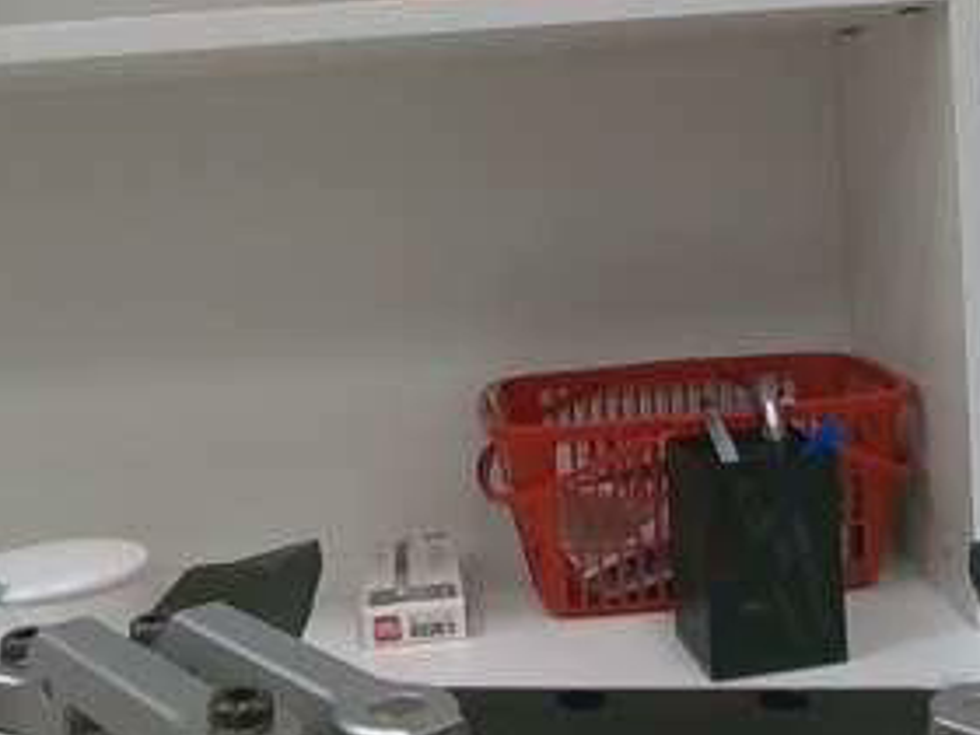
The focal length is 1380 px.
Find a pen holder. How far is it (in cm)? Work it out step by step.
Pixel: (757, 547)
Opposite edges: (670, 535), (845, 535)
Apparent size = 845 − 670 = 175 px
Actual size ≈ 8.9 cm
Depth = focal length × actual size / apparent size = 1380 × 8.9 / 175 = 70.2 cm
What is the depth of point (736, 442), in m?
0.738
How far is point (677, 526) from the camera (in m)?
0.720
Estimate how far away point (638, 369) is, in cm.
92.5
